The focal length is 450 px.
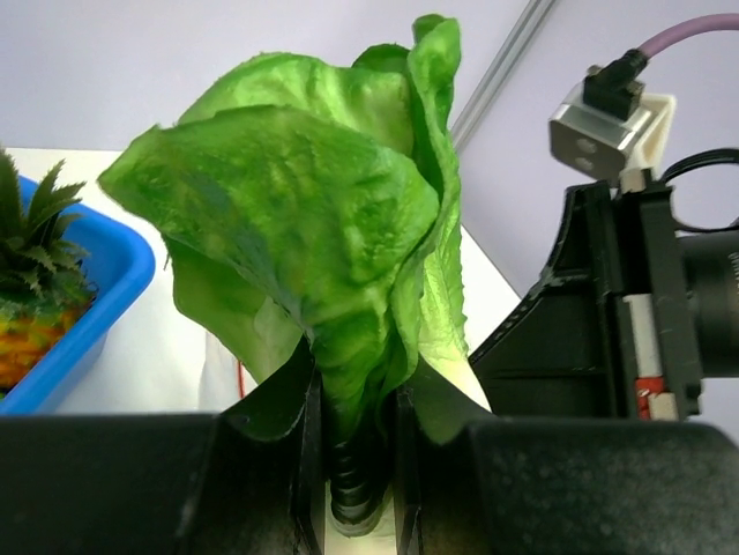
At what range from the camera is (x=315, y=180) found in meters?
0.079

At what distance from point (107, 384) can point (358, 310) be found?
0.394 metres

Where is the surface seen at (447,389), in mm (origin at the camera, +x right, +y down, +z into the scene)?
(16, 22, 92)

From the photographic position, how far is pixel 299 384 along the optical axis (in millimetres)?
95

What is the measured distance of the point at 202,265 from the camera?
119 mm

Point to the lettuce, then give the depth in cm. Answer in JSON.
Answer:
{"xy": [312, 220], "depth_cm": 8.2}

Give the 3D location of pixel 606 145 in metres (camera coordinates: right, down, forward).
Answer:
(0.105, -0.061, 0.198)

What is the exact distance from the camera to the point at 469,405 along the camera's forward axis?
0.084 m

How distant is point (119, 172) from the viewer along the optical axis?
0.295 feet

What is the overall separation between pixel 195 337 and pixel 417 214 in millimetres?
426

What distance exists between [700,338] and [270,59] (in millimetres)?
163

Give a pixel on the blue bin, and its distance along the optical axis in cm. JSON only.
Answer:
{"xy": [104, 301], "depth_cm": 31.2}

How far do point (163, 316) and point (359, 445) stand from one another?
41.8 centimetres

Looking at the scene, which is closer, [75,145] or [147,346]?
[147,346]

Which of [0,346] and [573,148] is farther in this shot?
[0,346]

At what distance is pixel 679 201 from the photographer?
0.625m

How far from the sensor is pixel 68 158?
0.537m

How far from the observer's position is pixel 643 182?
0.160 metres
